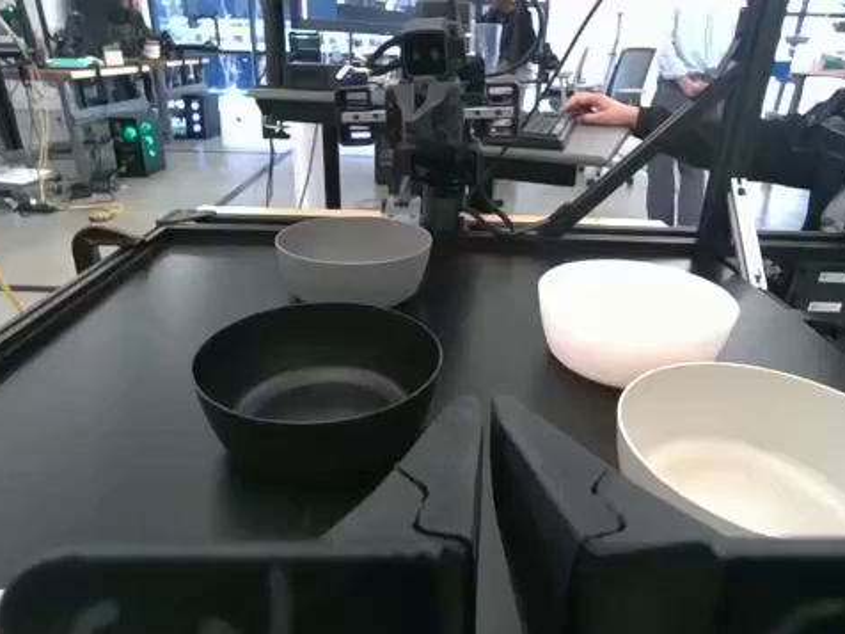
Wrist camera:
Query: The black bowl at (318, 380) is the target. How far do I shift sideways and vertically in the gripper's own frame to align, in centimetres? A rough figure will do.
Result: left: 10 centimetres, then down: 14 centimetres
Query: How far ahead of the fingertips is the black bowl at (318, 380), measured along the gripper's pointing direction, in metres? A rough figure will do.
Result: 0.31 metres
